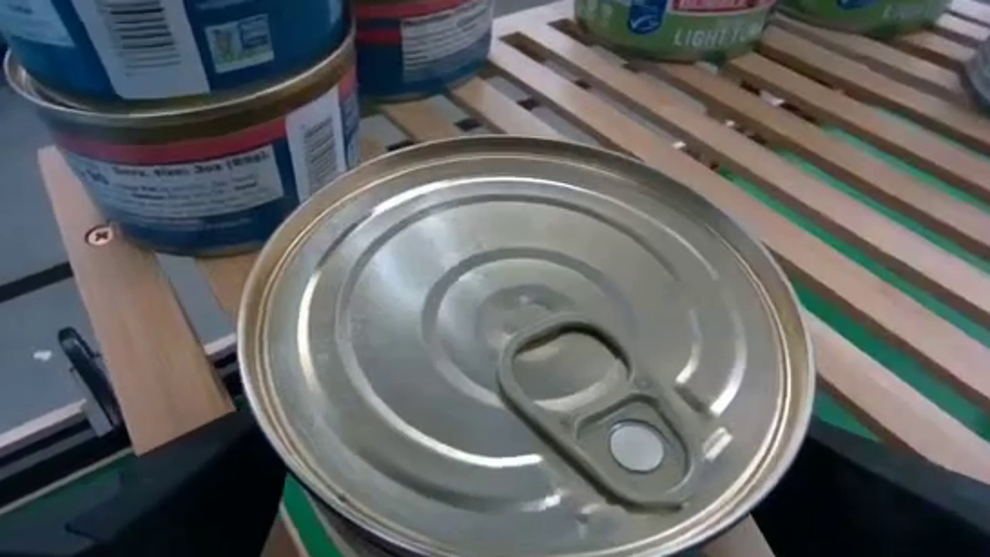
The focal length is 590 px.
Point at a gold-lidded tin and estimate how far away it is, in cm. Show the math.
Pixel: (198, 169)
Opposite edges: (66, 156), (357, 143)
Size in the image = √((357 − 66)² + (156 − 143)²) = 291 px
True size ≈ 7.2 cm
Distance = focal length × true size ÷ size in the image = 590 × 7.2 ÷ 291 = 14.6 cm
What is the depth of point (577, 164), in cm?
10.8
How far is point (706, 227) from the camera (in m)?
0.098
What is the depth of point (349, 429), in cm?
7.5
